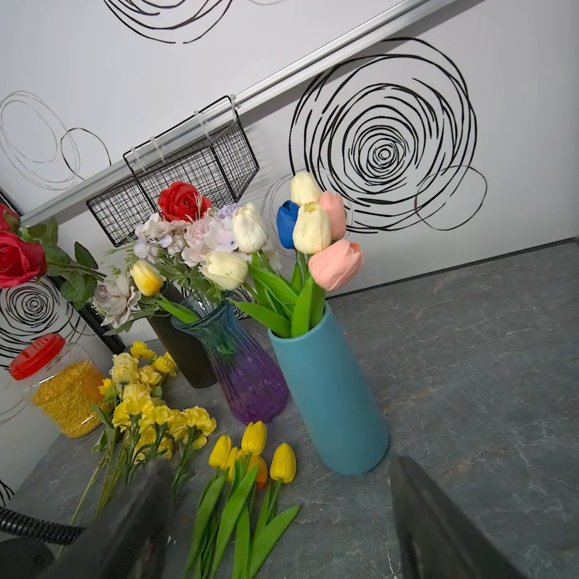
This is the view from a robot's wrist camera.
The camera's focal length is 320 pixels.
In this image, the depth of the cream tulip at [305, 187] is roughly 32.4 cm.
The lateral move that lines the hand up with the bloom at [337, 262] is 4.4 cm right.
Right now, the purple vase is 41.8 cm from the gripper tips.
The horizontal and vertical correction to target the cream tulip at [305, 187] is 2.2 cm right and 2.7 cm up.
Along the tool axis, the bloom at [337, 262] sits beyond the tool tip by 18.4 cm.
